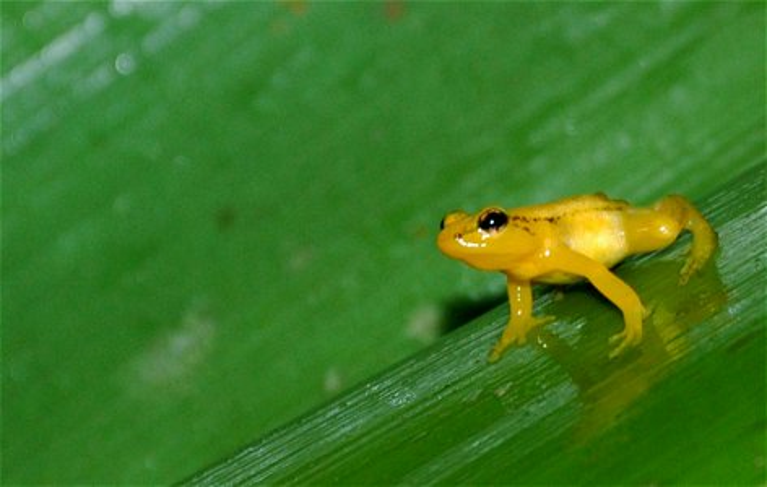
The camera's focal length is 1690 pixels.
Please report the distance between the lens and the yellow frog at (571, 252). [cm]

Looks like 14.4 centimeters.

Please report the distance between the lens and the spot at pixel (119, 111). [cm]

Looks like 16.5 centimeters.

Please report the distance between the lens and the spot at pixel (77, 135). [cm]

Looks like 16.4 centimeters.

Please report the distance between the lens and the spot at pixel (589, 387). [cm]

Looks like 11.1 centimeters.

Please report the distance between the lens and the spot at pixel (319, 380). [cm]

Looks like 16.5 centimeters.

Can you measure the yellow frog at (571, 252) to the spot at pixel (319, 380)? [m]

0.033 meters

